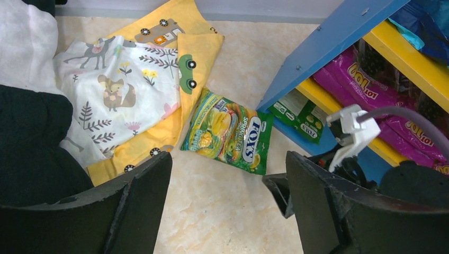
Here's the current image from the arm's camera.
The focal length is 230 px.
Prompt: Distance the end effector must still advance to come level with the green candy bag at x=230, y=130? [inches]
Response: 7.7

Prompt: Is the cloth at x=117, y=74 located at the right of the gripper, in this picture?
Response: no

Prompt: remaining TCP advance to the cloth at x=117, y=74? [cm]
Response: 24.4

